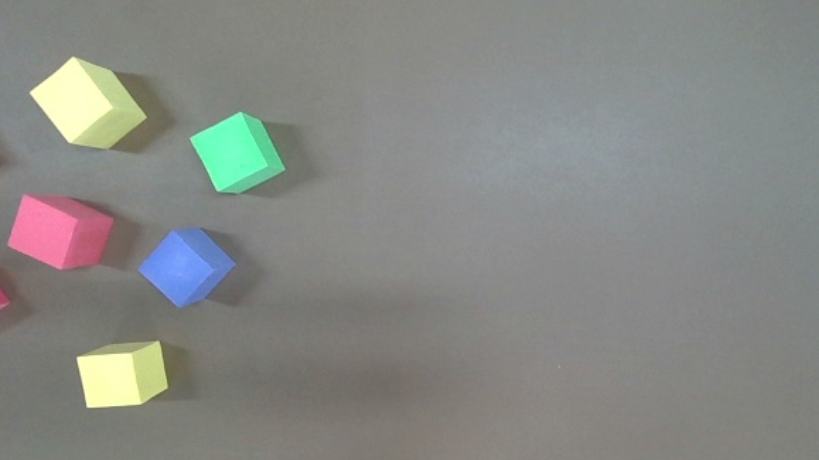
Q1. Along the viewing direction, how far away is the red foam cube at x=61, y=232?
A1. ~22.6 inches

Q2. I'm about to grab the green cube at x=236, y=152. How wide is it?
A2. ~2.9 inches

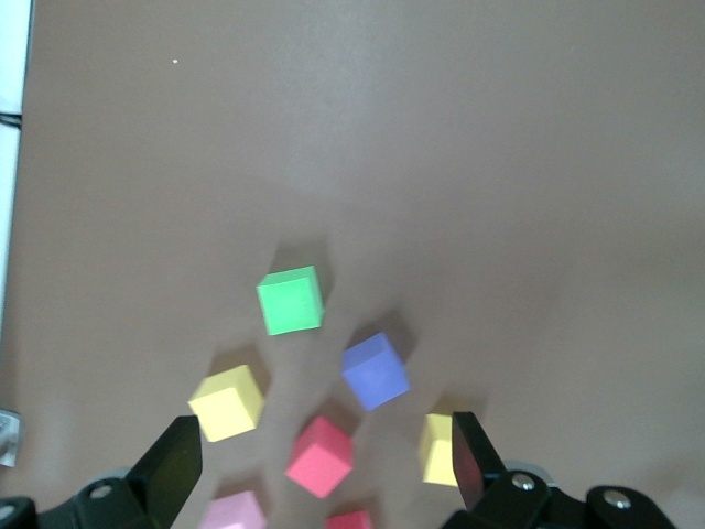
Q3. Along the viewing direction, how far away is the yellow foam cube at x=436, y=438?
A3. ~21.0 inches

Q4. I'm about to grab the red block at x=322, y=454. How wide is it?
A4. ~3.2 inches

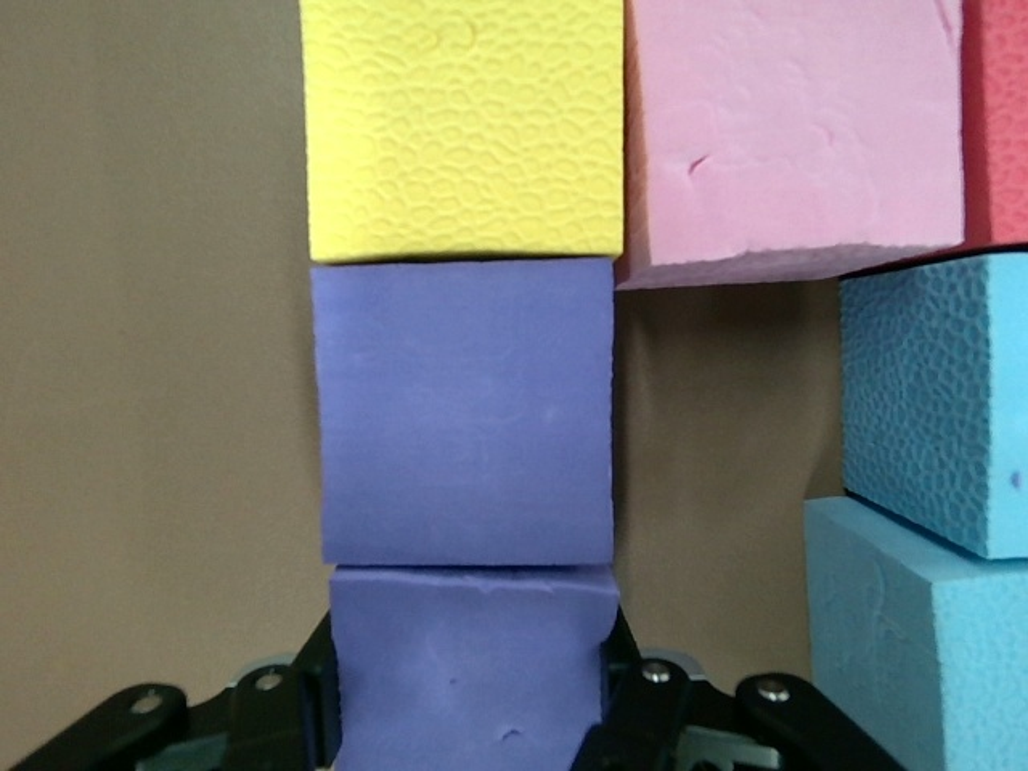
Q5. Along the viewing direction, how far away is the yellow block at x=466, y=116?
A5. ~4.5 inches

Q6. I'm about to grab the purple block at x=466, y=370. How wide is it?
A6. ~2.2 inches

